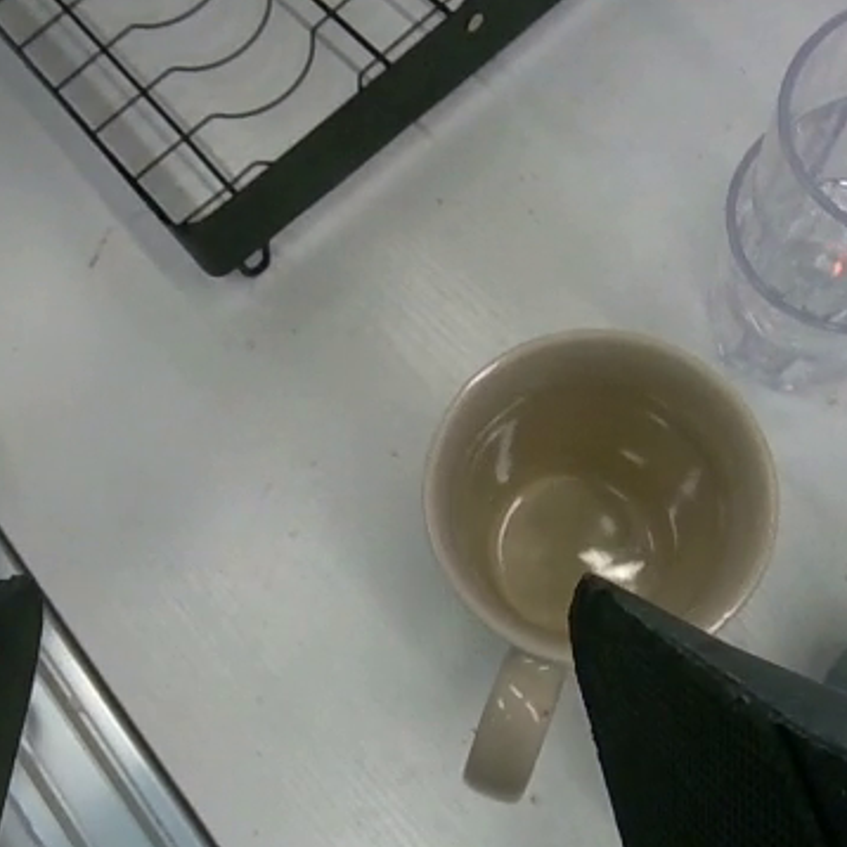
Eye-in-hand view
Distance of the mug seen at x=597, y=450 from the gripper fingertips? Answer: 20.1 centimetres.
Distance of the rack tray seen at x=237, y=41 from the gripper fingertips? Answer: 37.4 centimetres.
